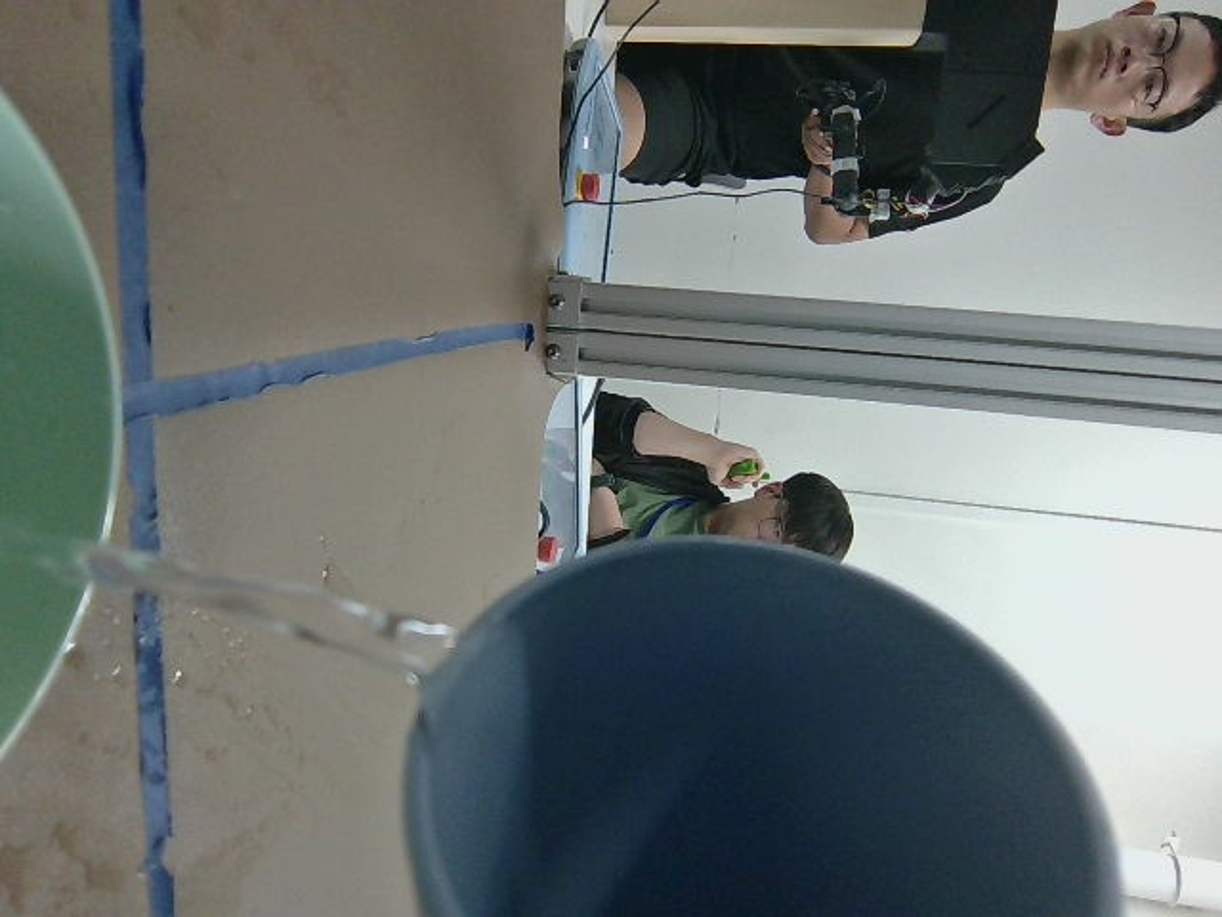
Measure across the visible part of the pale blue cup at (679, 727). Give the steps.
Real span ~ 10.5 cm
Edge pixels: (413, 727), (1060, 727)
Span in pixels = 1060 - 413 = 647 px
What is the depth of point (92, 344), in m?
0.14
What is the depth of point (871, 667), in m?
0.16
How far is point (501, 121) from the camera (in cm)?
46.7
